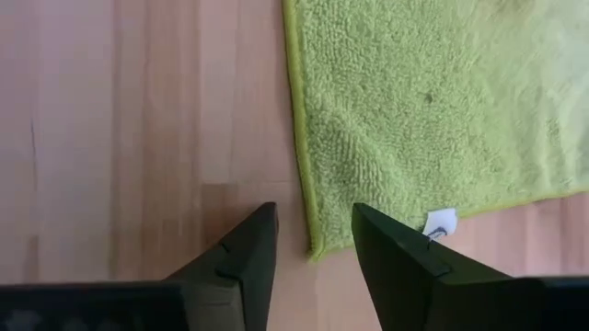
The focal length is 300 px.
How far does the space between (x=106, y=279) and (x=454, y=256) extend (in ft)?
0.312

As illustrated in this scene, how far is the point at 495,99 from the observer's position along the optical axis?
15.3 centimetres

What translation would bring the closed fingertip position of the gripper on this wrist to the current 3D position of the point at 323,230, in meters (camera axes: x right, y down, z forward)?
(0.001, 0.007, 0.006)

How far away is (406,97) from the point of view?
130 millimetres

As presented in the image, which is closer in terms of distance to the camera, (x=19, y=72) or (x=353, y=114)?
(x=19, y=72)

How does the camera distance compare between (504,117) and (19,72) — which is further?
(504,117)

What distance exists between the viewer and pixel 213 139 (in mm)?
99

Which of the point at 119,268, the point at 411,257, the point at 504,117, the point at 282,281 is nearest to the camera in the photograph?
the point at 411,257

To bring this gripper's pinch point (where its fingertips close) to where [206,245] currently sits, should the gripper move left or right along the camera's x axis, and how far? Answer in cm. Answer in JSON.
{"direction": "left", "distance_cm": 3.9}

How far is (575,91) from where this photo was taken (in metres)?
0.183

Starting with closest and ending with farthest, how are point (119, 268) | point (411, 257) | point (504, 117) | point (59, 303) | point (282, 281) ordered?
point (59, 303)
point (411, 257)
point (119, 268)
point (282, 281)
point (504, 117)

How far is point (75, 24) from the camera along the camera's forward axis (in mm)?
83

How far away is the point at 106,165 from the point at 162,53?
38 mm

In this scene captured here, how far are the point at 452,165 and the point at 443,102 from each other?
3.0 centimetres

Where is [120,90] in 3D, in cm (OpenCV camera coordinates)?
(-5.1, -2.2, 8.8)

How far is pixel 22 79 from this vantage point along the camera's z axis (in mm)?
79

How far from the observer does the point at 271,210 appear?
9.6 cm

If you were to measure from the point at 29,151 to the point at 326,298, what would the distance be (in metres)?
0.108

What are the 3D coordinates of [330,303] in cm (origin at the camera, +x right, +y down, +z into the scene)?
(1.5, 5.6, 11.8)

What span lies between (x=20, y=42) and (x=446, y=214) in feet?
0.547

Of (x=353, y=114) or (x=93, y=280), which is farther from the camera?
(x=353, y=114)

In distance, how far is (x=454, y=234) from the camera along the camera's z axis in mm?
145

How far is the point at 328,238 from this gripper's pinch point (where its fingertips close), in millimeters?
13

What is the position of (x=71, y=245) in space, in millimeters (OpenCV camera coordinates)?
(-63, 23, 84)

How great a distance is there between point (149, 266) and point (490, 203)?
0.524ft

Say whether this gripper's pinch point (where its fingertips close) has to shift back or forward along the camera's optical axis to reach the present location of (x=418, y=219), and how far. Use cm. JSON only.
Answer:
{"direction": "forward", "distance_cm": 2.4}

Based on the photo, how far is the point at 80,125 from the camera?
84 mm
